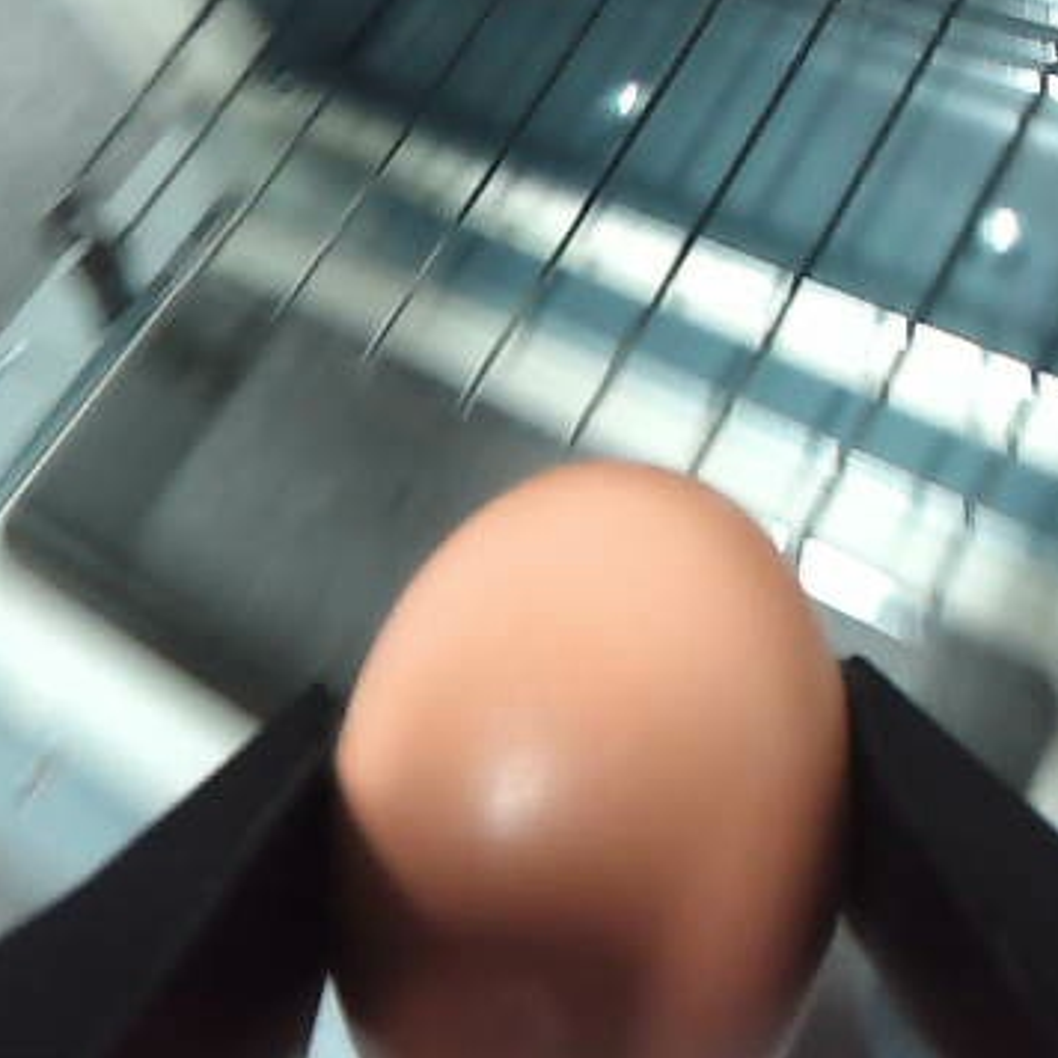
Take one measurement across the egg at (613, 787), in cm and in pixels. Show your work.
Real size ≈ 3.8 cm
Opposite edges: (340, 787), (845, 787)
Size in pixels = 845 - 340 = 505 px
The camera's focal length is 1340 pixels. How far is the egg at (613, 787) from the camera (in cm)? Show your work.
Distance from the camera = focal length × real size / size in pixels = 1340 × 3.8 / 505 = 10.1 cm
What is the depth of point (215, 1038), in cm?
8.5
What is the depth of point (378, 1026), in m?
0.096
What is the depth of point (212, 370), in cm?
36.7
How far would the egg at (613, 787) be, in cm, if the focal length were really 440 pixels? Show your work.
Distance from the camera = focal length × real size / size in pixels = 440 × 3.8 / 505 = 3.3 cm
